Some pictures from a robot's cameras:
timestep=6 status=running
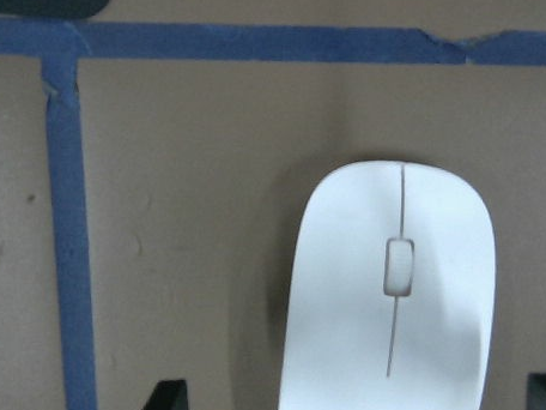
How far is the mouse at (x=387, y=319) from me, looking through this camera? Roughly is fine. Roughly 16 cm from the viewpoint.
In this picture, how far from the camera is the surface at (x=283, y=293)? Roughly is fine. Maybe 17 cm.
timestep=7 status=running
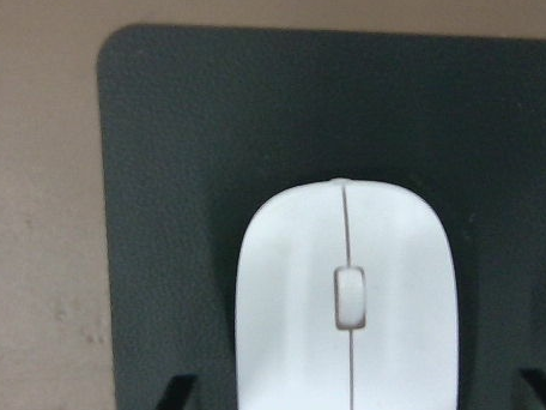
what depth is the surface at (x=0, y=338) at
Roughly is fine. Close to 16 cm.
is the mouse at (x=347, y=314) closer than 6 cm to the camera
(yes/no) no
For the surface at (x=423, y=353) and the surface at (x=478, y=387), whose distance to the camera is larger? My answer is the surface at (x=478, y=387).
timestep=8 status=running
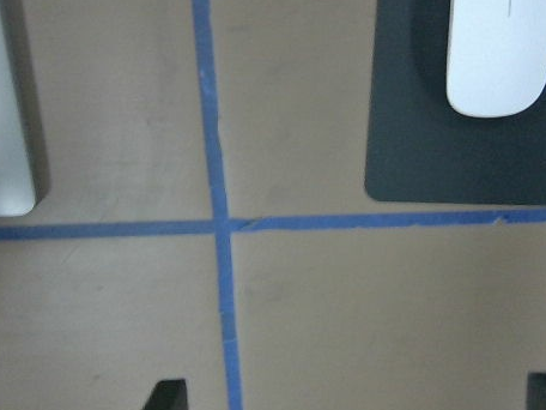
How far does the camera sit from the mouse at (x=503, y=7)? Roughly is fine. The depth is 28 cm.
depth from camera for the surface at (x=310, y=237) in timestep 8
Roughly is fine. It's roughly 35 cm from the lens.
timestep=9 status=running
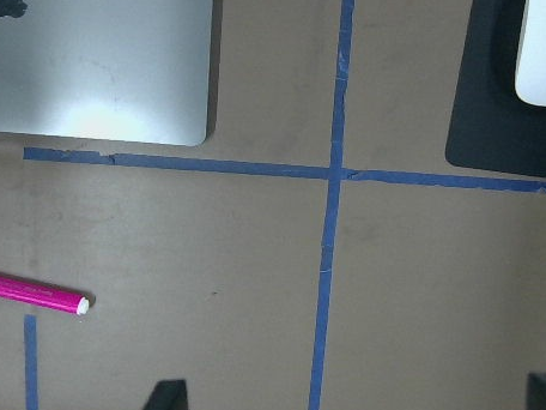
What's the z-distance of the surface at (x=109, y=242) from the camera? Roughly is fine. About 47 cm from the camera.
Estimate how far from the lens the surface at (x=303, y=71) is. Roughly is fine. 44 cm or so.
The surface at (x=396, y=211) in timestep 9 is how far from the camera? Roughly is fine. Roughly 46 cm.
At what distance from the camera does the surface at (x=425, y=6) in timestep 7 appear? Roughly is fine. About 14 cm.
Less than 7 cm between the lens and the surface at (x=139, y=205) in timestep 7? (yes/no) no
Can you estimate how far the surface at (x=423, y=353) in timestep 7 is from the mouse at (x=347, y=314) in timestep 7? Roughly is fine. My estimate is 2 cm.
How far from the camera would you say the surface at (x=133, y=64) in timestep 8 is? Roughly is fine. It's 32 cm away.
